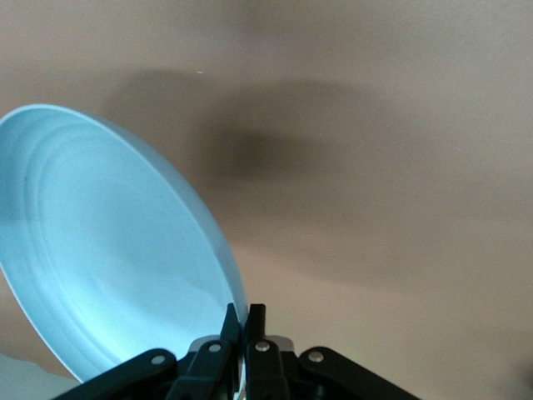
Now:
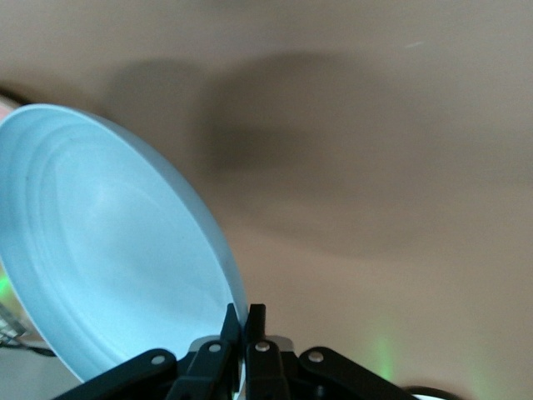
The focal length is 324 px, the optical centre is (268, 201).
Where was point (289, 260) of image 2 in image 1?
hidden
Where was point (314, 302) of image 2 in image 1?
hidden
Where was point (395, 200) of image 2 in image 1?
[215, 200]
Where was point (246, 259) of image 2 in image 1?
hidden
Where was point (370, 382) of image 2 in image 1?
on the gripper
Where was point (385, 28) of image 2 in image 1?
[174, 54]
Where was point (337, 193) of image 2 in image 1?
hidden
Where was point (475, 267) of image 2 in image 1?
[291, 265]
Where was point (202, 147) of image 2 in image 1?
hidden
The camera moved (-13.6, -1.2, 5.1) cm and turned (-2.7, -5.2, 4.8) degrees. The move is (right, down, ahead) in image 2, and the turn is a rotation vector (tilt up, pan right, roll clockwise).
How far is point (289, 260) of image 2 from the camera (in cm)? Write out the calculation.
In image 1: hidden, so can't triangulate
Estimated depth ~ 37.6 cm
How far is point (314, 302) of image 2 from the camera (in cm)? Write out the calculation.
In image 1: hidden, so can't triangulate
Estimated depth ~ 41.7 cm
